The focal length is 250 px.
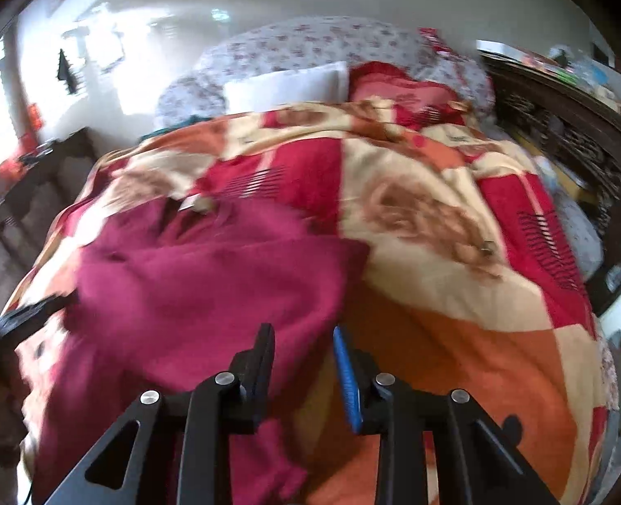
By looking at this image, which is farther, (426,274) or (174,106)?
(174,106)

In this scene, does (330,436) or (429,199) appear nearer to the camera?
(330,436)

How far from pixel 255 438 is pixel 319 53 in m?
0.954

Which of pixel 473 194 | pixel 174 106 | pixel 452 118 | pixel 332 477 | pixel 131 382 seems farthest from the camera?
pixel 174 106

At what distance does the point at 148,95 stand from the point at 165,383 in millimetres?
1546

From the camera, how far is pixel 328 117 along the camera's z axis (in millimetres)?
440

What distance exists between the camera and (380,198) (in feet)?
1.065

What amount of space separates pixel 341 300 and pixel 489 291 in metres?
0.181

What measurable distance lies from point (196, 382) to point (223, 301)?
2.69 inches

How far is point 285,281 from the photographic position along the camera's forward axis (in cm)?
18.6

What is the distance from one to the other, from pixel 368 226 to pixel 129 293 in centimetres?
28.0

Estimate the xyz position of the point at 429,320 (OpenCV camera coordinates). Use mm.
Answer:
(103, 57, 194)

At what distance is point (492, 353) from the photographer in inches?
7.02

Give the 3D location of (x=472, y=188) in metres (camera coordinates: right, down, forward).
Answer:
(0.250, -0.101, 0.323)

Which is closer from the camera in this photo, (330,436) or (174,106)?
(330,436)

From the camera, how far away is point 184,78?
0.756 m

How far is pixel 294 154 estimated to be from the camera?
1.227 feet

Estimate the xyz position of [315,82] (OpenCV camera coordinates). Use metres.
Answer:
(0.018, -0.516, 0.639)

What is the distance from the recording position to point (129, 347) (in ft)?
0.603

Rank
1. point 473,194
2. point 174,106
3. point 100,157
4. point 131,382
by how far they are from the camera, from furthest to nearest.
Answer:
point 100,157 → point 174,106 → point 473,194 → point 131,382

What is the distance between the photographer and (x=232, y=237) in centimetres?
24.0

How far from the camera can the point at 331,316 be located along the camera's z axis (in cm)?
16.6

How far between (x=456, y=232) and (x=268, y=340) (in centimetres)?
29.4
